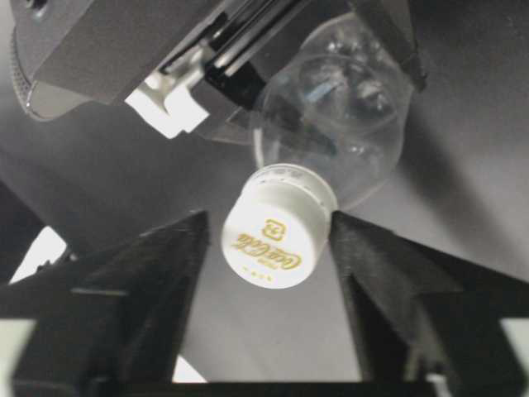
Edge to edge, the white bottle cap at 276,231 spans 2.8 cm.
